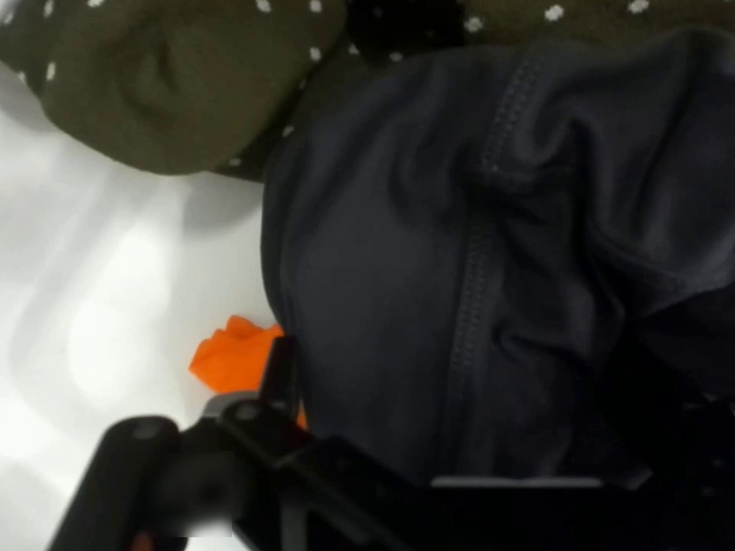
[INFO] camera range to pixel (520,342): 5.3 in
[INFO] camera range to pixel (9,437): 8.3 in
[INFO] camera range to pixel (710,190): 4.6 in
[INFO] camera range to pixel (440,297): 5.5 in
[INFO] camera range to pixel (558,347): 5.2 in
